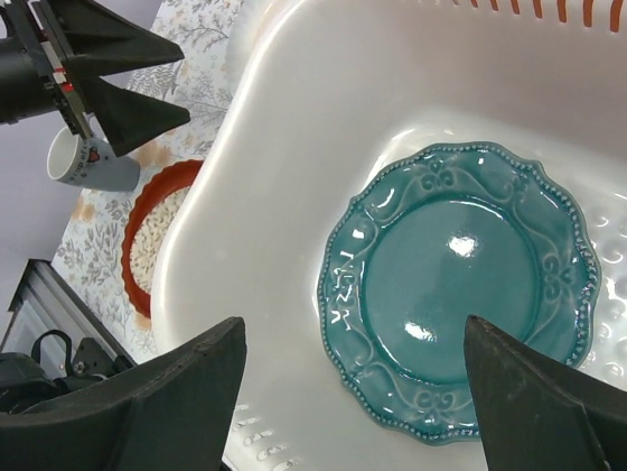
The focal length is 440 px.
**Question:** how far ahead along the gripper direction is the teal plate at column 461, row 231
In m, please. No need to be exact. Just the number.
**Answer:** 0.14

**Question:** If the gripper were to line up with the teal plate at column 461, row 231, would it shift left or right?
**Answer:** right

